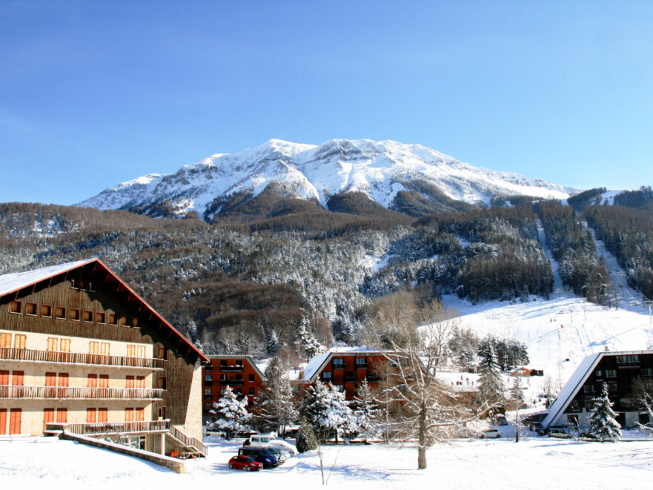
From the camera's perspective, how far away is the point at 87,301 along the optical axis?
1703 inches

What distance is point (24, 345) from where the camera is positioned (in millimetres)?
38507

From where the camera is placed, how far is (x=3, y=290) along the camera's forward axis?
37964 millimetres

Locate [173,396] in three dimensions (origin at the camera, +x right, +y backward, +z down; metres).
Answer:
(-12.87, -49.27, 12.81)

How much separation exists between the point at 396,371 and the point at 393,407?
4495 millimetres

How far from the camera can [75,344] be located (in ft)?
137

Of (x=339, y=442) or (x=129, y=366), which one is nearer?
(x=129, y=366)

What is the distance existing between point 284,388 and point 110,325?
32036 mm

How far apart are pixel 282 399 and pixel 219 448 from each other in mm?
14469

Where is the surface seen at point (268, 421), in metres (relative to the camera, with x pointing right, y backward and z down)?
(-7.26, -73.61, 22.18)

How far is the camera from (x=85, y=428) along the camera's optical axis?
37.6m

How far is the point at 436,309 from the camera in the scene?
232 ft

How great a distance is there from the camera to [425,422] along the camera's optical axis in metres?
42.3

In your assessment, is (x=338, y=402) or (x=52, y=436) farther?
(x=338, y=402)

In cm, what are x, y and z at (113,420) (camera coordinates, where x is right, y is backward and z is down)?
(-1570, -4311, 1297)

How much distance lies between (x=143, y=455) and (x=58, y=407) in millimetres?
10943

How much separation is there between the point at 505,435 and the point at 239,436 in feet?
108

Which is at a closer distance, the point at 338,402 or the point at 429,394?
the point at 429,394

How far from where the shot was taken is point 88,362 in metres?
41.5

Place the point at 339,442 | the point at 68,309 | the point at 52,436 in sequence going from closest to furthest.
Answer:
1. the point at 52,436
2. the point at 68,309
3. the point at 339,442

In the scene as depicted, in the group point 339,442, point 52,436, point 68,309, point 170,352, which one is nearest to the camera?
point 52,436

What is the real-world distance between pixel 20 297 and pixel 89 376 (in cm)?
767

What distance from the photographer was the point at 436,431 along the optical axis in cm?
4268
